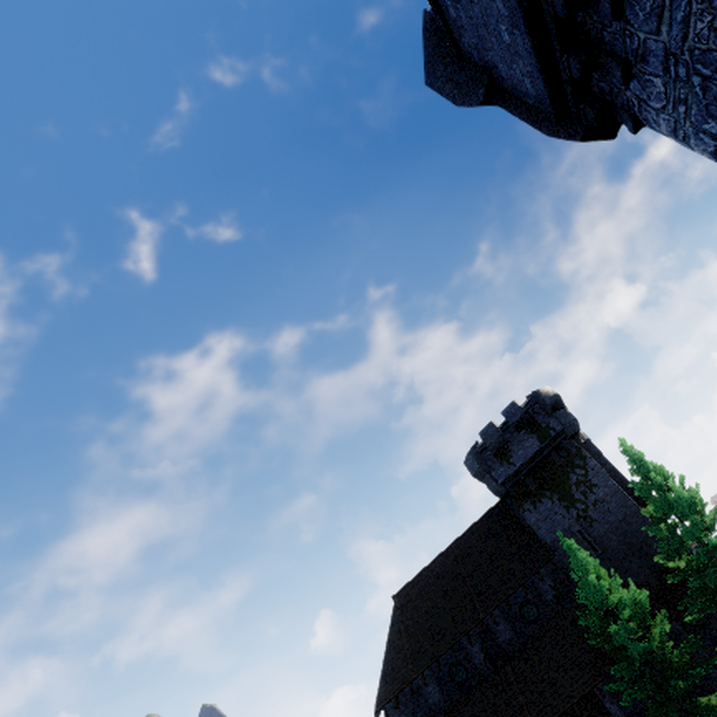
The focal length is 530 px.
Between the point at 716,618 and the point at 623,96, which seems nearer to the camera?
the point at 623,96

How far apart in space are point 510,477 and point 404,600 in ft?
41.3

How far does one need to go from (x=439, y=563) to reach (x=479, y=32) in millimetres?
38031

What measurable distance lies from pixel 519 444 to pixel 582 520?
19.6 feet

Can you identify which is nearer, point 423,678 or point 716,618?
point 716,618

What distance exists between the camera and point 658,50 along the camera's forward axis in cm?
545

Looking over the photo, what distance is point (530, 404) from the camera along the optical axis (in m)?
36.3

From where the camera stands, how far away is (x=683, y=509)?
25.2m

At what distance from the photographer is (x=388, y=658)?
37962mm

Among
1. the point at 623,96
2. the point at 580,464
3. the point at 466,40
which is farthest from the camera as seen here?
the point at 580,464

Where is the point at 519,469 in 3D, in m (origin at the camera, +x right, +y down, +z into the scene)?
(11.08, 7.27, 35.51)

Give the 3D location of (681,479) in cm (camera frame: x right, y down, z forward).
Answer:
(1690, 614, 2674)

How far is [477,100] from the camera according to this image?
8956mm

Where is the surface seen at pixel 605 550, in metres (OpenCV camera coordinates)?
(15.18, 11.45, 31.99)

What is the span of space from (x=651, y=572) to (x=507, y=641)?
9610 mm

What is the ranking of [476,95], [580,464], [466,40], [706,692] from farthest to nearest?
[580,464] → [706,692] → [476,95] → [466,40]

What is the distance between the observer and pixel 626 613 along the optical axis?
991 inches

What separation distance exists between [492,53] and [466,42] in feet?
2.45

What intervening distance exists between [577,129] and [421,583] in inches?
1493

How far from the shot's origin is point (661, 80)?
228 inches

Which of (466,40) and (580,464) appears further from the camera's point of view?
(580,464)

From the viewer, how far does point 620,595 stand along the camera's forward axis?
84.9 feet

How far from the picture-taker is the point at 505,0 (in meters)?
6.42
